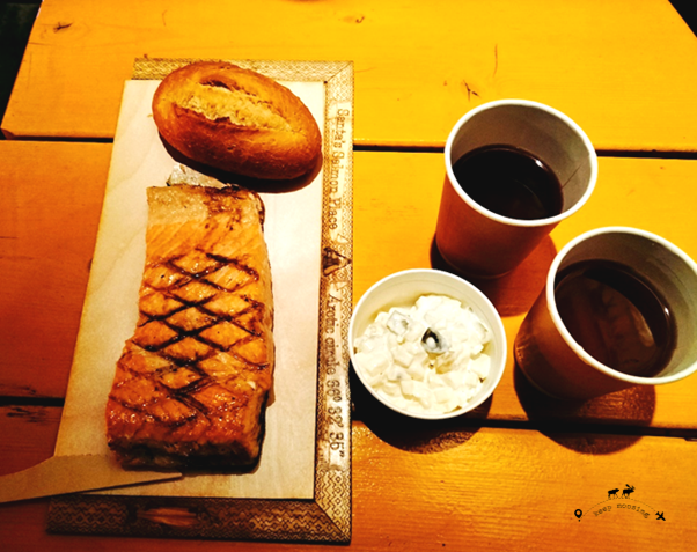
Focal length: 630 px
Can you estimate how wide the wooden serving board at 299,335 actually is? 6.4 inches
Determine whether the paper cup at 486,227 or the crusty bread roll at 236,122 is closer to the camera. the paper cup
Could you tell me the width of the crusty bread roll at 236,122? 2.6 inches
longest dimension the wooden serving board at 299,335 11.4 inches
